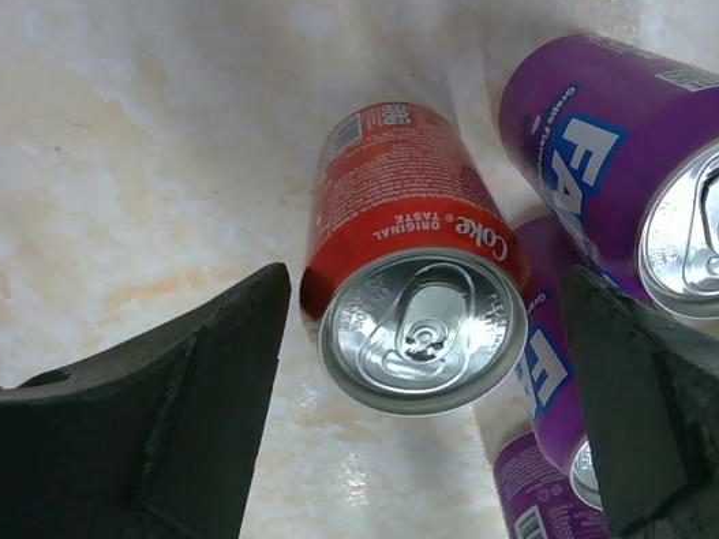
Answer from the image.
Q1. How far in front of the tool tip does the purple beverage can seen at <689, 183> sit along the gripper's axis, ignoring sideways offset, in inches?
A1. 0.2 inches.

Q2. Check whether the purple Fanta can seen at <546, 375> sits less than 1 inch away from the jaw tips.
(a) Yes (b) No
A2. (b)

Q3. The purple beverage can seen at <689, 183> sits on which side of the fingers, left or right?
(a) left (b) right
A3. (b)

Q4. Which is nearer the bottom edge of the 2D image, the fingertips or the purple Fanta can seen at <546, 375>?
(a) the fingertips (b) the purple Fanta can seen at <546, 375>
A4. (b)

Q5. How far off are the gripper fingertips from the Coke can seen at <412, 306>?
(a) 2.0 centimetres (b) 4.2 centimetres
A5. (a)

